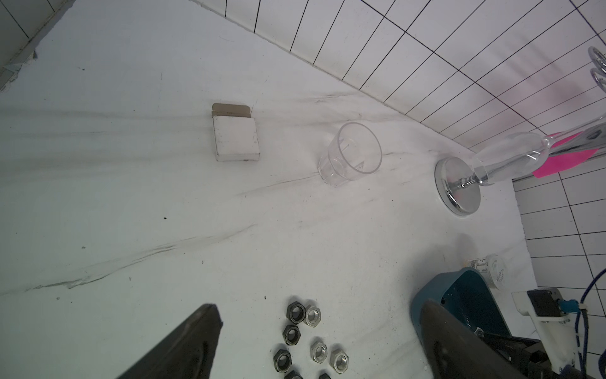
What is the projected distance from the fingertips to the black nut near (291, 334) along the approach direction?
Options: 11.6 cm | 21.2 cm
11.6 cm
Left or right: where is the black nut near (291, 334) relative to the jaws?
Options: left | right
left
Please tell me how far I should go up or down in the gripper frame to center on the black nut near (291, 334).
Options: down 21.2 cm | up 21.2 cm
down 21.2 cm
